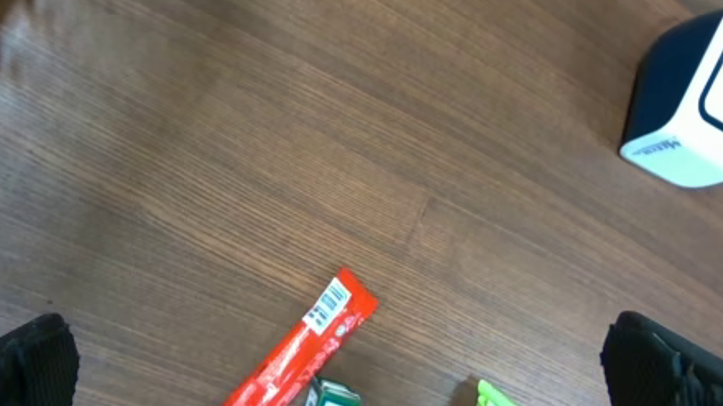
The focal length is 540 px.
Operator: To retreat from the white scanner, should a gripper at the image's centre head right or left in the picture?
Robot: Left
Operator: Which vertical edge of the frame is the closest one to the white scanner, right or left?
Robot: Right
